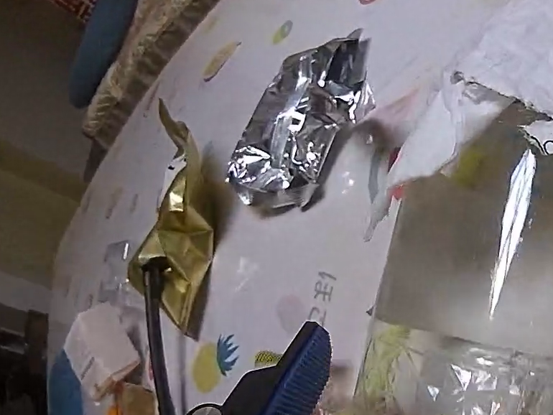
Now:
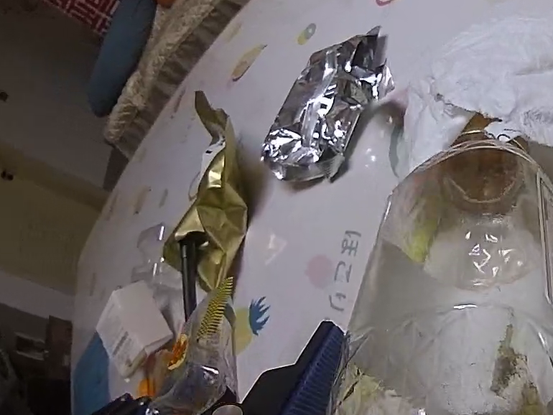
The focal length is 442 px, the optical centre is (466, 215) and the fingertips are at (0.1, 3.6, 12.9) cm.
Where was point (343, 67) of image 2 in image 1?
[317, 80]
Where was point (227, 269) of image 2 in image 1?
[192, 300]
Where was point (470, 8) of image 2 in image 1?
[465, 11]
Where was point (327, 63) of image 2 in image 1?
[300, 71]
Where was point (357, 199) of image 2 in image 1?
[332, 233]
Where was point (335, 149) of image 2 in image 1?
[306, 176]
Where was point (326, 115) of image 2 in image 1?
[298, 133]
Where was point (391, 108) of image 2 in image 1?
[372, 126]
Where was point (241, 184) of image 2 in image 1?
[208, 203]
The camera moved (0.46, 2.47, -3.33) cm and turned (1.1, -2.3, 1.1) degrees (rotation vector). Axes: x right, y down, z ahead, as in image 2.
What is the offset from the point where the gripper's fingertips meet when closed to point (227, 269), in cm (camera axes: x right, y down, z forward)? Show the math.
In image 1: (192, 300)
Lens distortion: too large to triangulate
Depth by eye ≈ 29.3 cm
Right of the camera ≈ -17.9 cm
Down from the camera ≈ 4.1 cm
Offset = (right, down, depth) - fingertips = (-17.9, 4.1, 29.3) - (0.1, 3.6, 12.9) = (-18.0, 0.5, 16.4) cm
Would the fingertips close on that exact spot? no
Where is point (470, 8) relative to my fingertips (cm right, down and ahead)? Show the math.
In image 1: (465, 11)
Lens distortion: too large to triangulate
Depth by eye ≈ 26.2 cm
Right of the camera ≈ 0.2 cm
Down from the camera ≈ -13.3 cm
Offset = (right, down, depth) - fingertips = (0.2, -13.3, 26.2) - (0.1, 3.6, 12.9) = (0.1, -16.9, 13.3) cm
Would the fingertips close on that exact spot? no
